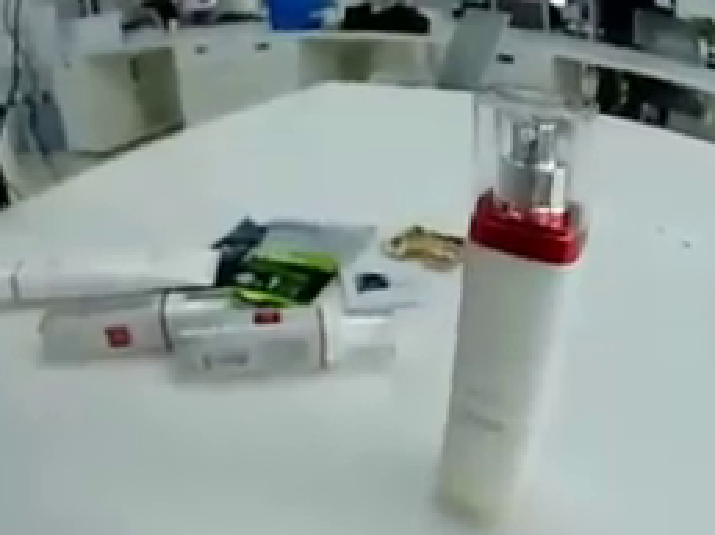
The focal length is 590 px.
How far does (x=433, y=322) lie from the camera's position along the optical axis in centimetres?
37.2

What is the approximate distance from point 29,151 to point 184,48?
5.607 ft

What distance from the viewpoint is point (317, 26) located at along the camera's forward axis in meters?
2.719

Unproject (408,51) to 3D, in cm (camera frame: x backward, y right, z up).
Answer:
(-287.9, 30.3, 110.9)

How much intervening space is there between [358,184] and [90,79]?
3.432 metres

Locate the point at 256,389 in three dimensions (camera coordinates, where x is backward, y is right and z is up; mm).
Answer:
(-310, -55, -66)

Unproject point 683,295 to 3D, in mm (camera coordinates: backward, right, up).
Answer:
(-416, 260, -8)

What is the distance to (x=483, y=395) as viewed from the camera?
8.16 inches

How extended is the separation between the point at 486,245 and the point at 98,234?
17.40 inches

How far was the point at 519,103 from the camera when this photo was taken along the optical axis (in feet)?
0.565

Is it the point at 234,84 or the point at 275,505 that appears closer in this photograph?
the point at 275,505

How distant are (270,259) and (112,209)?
24.4 centimetres

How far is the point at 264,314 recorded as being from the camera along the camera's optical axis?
324mm

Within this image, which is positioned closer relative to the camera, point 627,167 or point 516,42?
point 627,167

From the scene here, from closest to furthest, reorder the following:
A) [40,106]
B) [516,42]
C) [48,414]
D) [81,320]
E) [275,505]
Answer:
[275,505] < [48,414] < [81,320] < [516,42] < [40,106]

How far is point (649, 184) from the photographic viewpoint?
65.8 centimetres

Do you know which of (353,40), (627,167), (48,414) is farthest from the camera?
(353,40)

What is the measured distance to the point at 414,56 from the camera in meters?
2.890

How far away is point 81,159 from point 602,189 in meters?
3.629

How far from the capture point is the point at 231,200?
1.907ft

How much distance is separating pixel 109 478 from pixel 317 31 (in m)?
2.689

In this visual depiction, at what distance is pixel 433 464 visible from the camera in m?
0.262

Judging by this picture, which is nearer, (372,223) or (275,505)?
(275,505)
